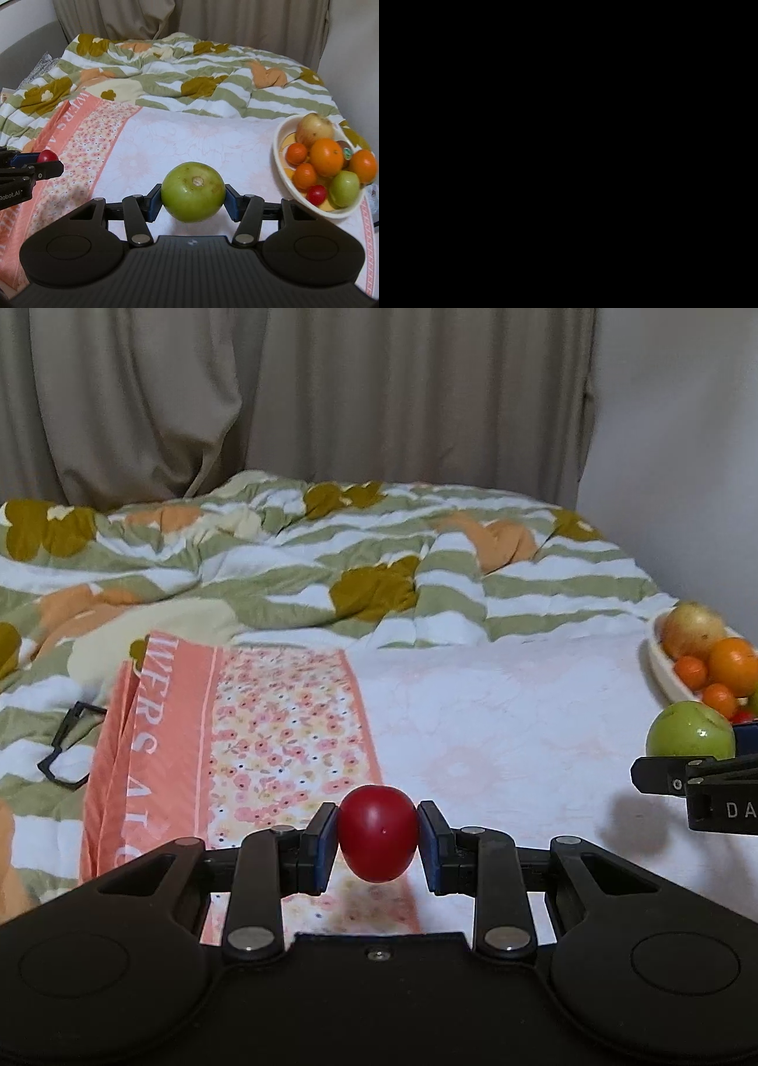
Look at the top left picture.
- Is the red fruit at (x=47, y=155) more than 60 mm from where the picture was taken? Return a boolean.
- True
- What is the distance between the camera and the large green fruit at (x=193, y=191) in millimetres? A rough figure will do.
- 110 mm.
- From the camera, how far is the point at (x=91, y=197) in millimetres? A rough figure will do.
- 219 mm.
- Is the point at (x=137, y=27) located more distant from the camera compared to the pale pink sheet at (x=189, y=142)? Return a boolean.
- True
- dist the red fruit at (x=47, y=155) to the pale pink sheet at (x=189, y=142) in millimetres? A rough figure will do.
- 207 mm.
- What distance is the point at (x=105, y=4) from the camera at in millimetres? A rough figure will do.
- 852 mm.
- Is the point at (x=130, y=40) nearer the camera than the point at (x=334, y=76) is? Return a boolean.
- False
